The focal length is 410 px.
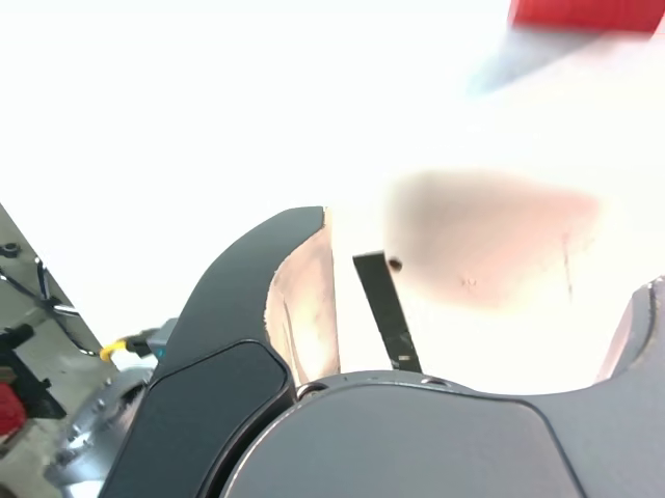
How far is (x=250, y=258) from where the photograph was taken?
9.2 cm

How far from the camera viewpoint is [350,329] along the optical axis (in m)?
0.28

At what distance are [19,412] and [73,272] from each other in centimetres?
136.6

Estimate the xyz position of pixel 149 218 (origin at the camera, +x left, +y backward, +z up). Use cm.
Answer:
(12.6, -28.2, 2.2)

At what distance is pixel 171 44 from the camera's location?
213mm

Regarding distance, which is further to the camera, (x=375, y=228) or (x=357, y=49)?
(x=375, y=228)

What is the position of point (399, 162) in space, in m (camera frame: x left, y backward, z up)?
(-0.036, -0.207, 0.045)

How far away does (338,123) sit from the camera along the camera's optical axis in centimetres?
20.7

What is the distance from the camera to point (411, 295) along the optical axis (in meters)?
0.25

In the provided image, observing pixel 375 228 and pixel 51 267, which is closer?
pixel 375 228

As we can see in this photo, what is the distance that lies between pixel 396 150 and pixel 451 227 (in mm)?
51

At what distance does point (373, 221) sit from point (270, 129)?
7.6 cm

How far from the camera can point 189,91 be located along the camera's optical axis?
0.22m

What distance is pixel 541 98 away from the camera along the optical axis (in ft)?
0.57

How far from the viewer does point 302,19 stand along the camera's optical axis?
18.8 centimetres

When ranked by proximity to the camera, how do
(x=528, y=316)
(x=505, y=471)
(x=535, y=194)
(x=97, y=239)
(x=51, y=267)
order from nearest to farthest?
1. (x=505, y=471)
2. (x=535, y=194)
3. (x=528, y=316)
4. (x=97, y=239)
5. (x=51, y=267)

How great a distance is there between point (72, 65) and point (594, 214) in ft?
0.97

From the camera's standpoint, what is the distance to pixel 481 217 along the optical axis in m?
0.21

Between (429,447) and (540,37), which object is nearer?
(429,447)

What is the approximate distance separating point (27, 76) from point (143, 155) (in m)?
0.09

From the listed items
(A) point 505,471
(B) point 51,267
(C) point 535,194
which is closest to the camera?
(A) point 505,471

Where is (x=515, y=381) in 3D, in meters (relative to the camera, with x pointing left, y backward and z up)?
(-0.118, -0.254, -0.083)

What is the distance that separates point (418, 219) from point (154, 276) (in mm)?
207
